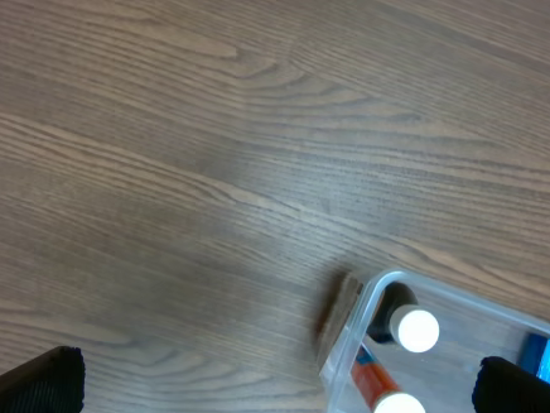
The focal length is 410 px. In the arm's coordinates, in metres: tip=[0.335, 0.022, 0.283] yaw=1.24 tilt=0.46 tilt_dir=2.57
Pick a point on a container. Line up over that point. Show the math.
Container: pixel (485, 330)
Going straight down, the gripper lands at: (241, 259)
Gap right in the picture ≈ 0.243 m
Gap up in the picture ≈ -0.072 m
Picture right, in the arm's axes = (cos(yaw), sin(yaw)) = (cos(1.24), sin(1.24)) = (0.325, 0.946)
Picture up, in the arm's axes = (-sin(yaw), cos(yaw)) = (-0.946, 0.325)
Move = gap right · picture right + gap up · picture up = 0.243 · (0.325, 0.946) + (-0.072) · (-0.946, 0.325) = (0.147, 0.206) m
Target = tip + move = (0.335, 0.022) + (0.147, 0.206) = (0.482, 0.228) m
Length of the move = √(0.147² + 0.206²) = 0.253 m
Lined up before moving (within 0.02 m)? 0.253 ≥ 0.02, so no
